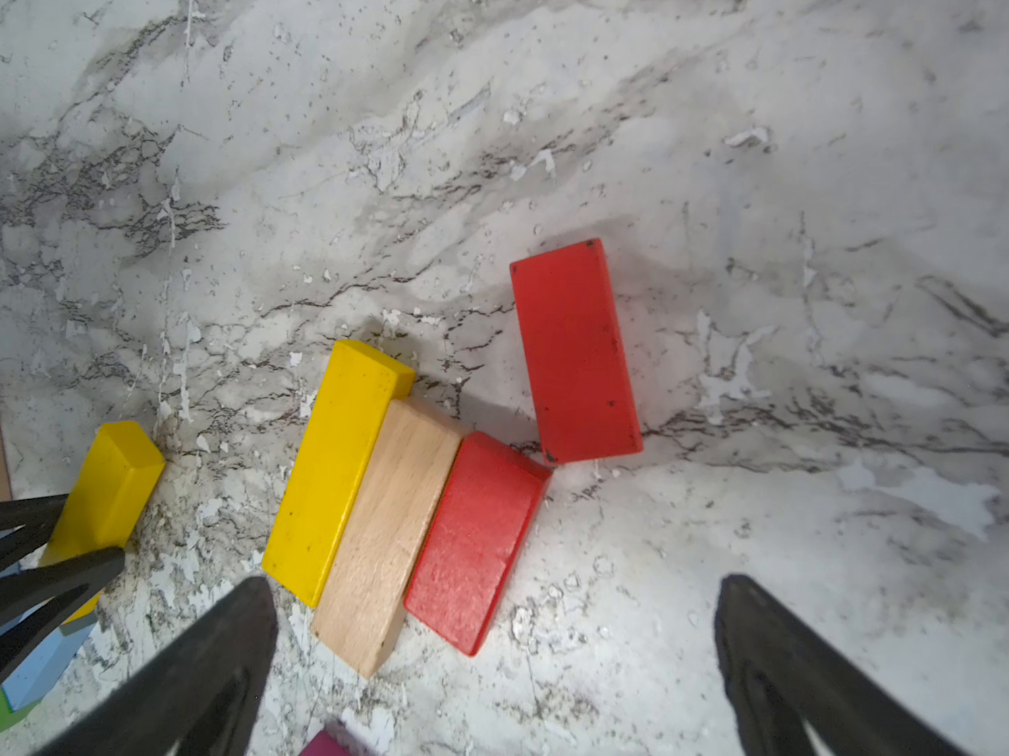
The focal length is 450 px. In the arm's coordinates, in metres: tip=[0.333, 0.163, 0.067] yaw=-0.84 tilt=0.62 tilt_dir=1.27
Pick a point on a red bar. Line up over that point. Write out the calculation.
Red bar: pixel (495, 487)
Spot straight below the gripper: (549, 519)
Gap right in the picture ≈ -0.014 m
Gap up in the picture ≈ 0.011 m
Picture right, in the arm's axes = (cos(yaw), sin(yaw)) = (cos(-0.84), sin(-0.84)) = (0.667, -0.745)
Picture up, in the arm's axes = (-sin(yaw), cos(yaw)) = (0.745, 0.667)
Move = gap right × picture right + gap up × picture up = -0.014 × (0.667, -0.745) + 0.011 × (0.745, 0.667) = (-0.001, 0.018) m
Target = tip + move = (0.333, 0.163) + (-0.001, 0.018) = (0.332, 0.181) m
Length of the move = √((-0.001)² + 0.018²) = 0.018 m
Lined up to begin with (within 0.02 m)? 0.018 < 0.02, so yes
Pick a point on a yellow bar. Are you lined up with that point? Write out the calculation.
Yellow bar: pixel (365, 378)
Spot straight below the gripper: (549, 519)
Gap right in the picture ≈ -0.064 m
Gap up in the picture ≈ 0.044 m
Picture right, in the arm's axes = (cos(yaw), sin(yaw)) = (cos(-0.84), sin(-0.84)) = (0.667, -0.745)
Picture up, in the arm's axes = (-sin(yaw), cos(yaw)) = (0.745, 0.667)
Move = gap right × picture right + gap up × picture up = -0.064 × (0.667, -0.745) + 0.044 × (0.745, 0.667) = (-0.010, 0.077) m
Target = tip + move = (0.333, 0.163) + (-0.010, 0.077) = (0.323, 0.240) m
Length of the move = √((-0.010)² + 0.077²) = 0.078 m
Lined up (within 0.02 m)? 0.078 ≥ 0.02, so no
